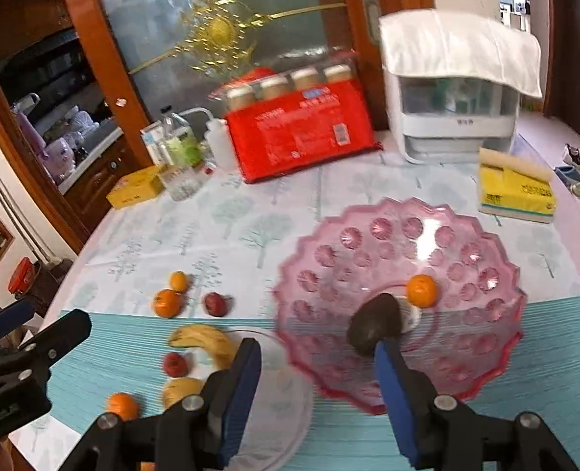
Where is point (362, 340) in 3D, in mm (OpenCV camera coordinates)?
(73, 106, 285)

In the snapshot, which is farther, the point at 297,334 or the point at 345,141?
the point at 345,141

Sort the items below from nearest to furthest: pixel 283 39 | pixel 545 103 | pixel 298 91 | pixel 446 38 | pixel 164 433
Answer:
pixel 164 433
pixel 446 38
pixel 298 91
pixel 283 39
pixel 545 103

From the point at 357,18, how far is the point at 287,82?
228mm

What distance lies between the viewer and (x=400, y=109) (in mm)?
472

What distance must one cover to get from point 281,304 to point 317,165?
38.9cm

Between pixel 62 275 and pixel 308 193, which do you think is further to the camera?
pixel 62 275

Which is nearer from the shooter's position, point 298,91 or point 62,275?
point 298,91

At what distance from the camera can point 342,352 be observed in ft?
0.977

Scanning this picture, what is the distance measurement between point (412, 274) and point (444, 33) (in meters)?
0.400

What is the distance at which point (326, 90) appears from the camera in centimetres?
54.3

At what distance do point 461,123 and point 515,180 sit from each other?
0.476 ft

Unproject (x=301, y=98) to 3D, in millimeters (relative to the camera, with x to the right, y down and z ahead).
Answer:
(18, -272, 547)

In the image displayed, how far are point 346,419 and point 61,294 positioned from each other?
2.301 feet

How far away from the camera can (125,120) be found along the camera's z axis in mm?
778

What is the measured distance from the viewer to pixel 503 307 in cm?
25.1

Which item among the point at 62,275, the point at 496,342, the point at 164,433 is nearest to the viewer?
the point at 164,433

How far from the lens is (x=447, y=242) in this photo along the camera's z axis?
347 mm

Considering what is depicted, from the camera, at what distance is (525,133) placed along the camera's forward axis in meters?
1.834

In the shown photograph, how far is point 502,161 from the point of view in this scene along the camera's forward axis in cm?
37.8

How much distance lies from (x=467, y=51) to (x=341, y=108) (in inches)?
10.72

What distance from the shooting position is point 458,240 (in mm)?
337

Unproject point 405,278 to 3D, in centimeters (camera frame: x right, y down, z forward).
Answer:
(15.1, 5.5, 36.9)
